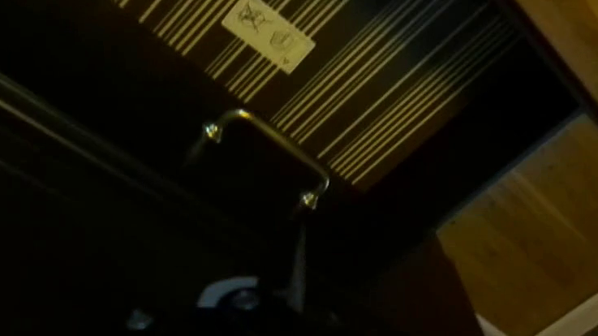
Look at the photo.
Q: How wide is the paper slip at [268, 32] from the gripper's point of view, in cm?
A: 5.0 centimeters
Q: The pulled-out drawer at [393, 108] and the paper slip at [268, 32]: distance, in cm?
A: 18.6 centimeters
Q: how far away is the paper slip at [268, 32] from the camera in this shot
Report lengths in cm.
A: 67.9 centimeters
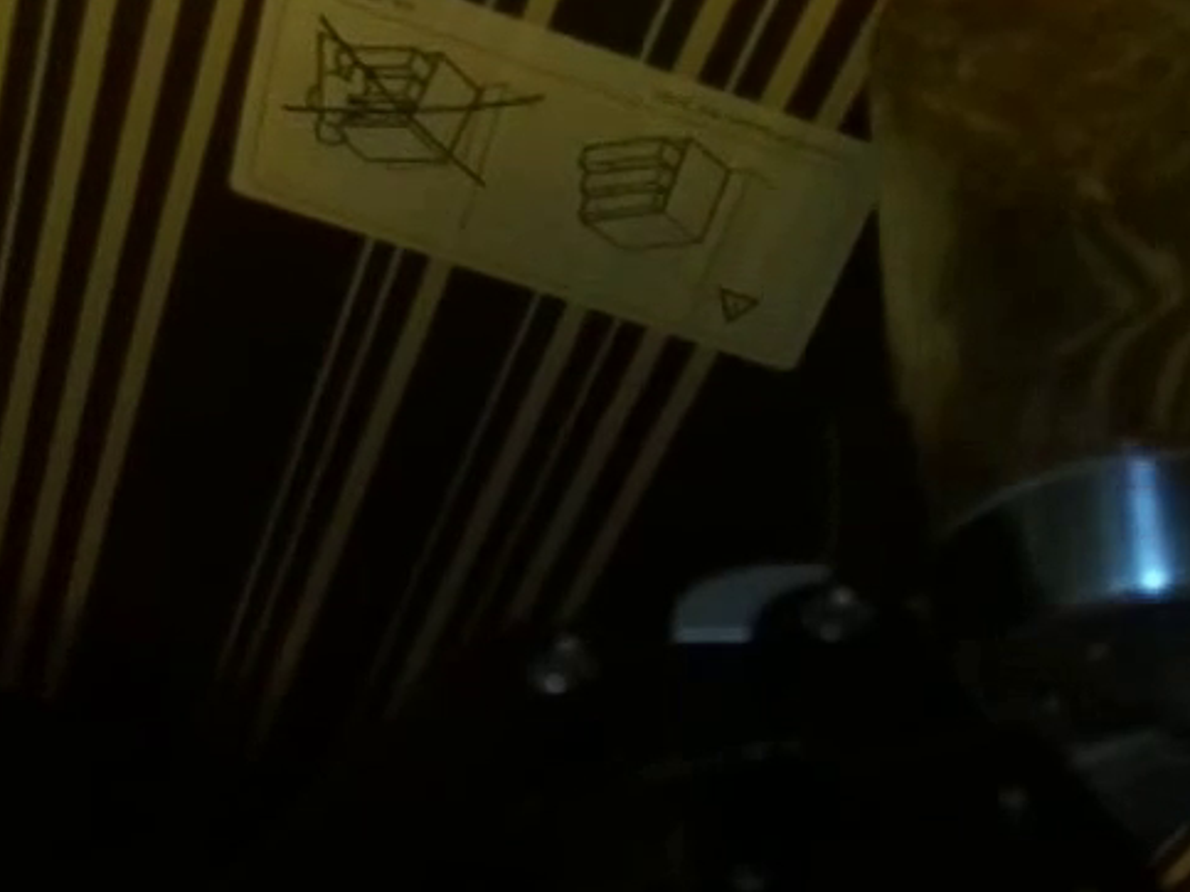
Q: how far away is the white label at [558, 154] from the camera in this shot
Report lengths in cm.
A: 29.2 centimeters
